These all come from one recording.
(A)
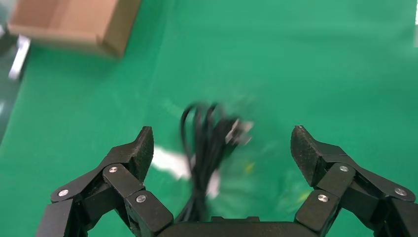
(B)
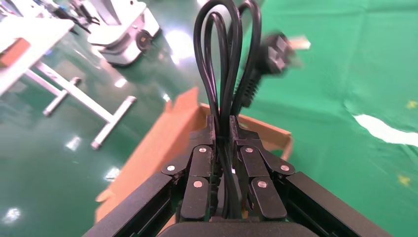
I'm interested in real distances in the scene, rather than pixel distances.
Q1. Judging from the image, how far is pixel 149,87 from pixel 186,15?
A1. 0.996 m.

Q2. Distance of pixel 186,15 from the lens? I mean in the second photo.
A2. 2.275 m.

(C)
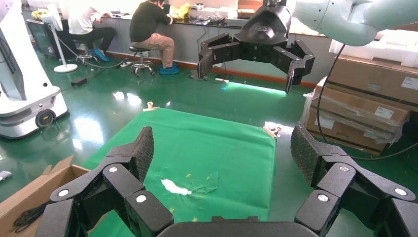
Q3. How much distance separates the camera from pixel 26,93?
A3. 1.976 m.

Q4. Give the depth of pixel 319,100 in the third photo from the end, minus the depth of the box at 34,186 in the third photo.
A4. -0.270 m.

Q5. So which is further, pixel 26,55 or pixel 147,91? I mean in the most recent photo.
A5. Pixel 147,91.

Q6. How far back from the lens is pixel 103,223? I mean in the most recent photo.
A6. 0.512 m.

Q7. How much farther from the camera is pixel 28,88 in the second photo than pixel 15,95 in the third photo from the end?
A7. 2.046 m.

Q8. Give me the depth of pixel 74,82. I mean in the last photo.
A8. 3.005 m.

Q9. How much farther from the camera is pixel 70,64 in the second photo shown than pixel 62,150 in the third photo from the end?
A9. 2.125 m.

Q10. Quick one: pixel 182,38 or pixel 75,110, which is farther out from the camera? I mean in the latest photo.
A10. Pixel 182,38.

